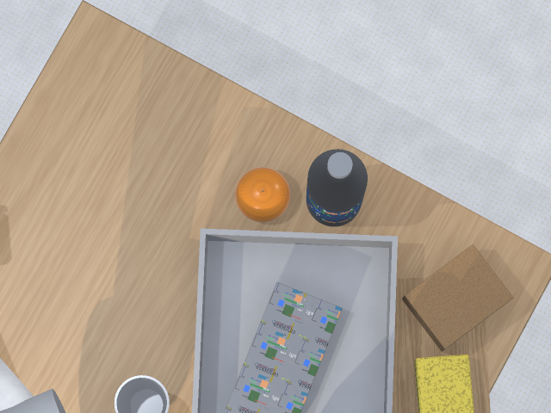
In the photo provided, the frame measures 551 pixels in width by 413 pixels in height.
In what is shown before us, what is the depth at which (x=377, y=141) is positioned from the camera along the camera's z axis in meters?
3.405

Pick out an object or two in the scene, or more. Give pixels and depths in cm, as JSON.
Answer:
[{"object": "box", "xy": [457, 298], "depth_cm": 261.8}]

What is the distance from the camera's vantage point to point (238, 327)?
8.760 ft

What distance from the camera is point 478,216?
2.692 metres

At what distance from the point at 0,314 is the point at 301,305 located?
40.8 cm

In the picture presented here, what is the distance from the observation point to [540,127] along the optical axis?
11.177 ft

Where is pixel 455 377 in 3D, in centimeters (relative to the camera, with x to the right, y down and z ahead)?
(23.7, 22.6, 262.7)

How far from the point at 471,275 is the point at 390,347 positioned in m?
0.145

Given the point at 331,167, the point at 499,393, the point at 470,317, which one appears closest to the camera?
the point at 331,167

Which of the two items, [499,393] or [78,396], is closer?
[78,396]

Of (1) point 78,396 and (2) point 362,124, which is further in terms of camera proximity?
(2) point 362,124

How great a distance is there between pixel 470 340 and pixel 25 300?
602 mm

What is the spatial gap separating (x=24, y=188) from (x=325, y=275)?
1.398ft

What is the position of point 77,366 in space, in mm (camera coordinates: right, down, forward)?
(-266, 215, 2667)

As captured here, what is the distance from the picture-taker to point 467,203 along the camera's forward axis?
339.0cm

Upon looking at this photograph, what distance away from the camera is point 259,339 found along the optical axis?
263.0 centimetres

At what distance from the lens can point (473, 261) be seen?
8.609ft

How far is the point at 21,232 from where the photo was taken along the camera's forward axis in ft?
8.832
